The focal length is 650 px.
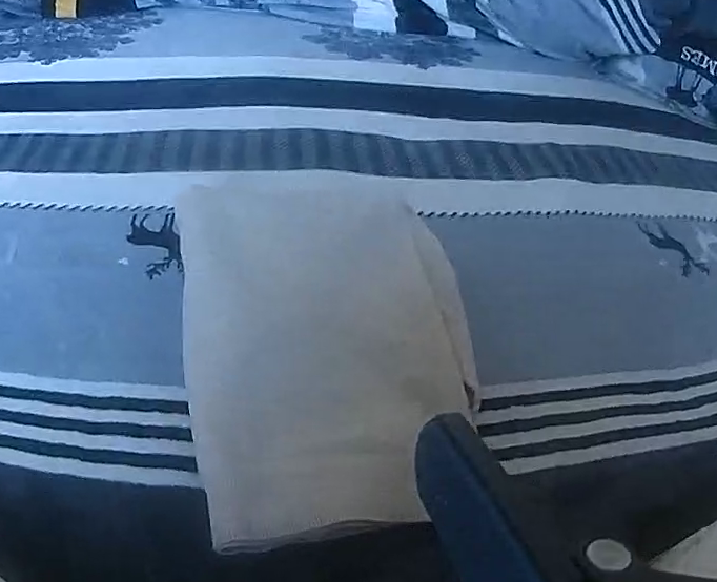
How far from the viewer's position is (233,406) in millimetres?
455

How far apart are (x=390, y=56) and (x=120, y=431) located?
2.624 feet

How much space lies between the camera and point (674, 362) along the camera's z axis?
603 mm

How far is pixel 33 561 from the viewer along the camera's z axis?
36.4cm

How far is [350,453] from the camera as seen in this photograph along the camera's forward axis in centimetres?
45.0

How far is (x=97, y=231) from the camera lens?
0.607 meters

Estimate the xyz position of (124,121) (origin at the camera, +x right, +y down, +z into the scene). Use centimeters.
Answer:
(-29.9, -22.2, 77.9)

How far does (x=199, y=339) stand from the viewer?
490mm

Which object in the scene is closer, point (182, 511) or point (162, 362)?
point (182, 511)

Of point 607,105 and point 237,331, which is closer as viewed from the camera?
point 237,331

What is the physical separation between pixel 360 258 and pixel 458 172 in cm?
28.3

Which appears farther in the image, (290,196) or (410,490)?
(290,196)

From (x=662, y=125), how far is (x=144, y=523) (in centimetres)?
100.8

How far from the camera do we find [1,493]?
389mm

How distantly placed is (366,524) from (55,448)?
231 millimetres

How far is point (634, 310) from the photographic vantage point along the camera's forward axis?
64.9cm

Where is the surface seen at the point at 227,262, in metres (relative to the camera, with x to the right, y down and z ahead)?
(-0.110, -0.024, 0.538)
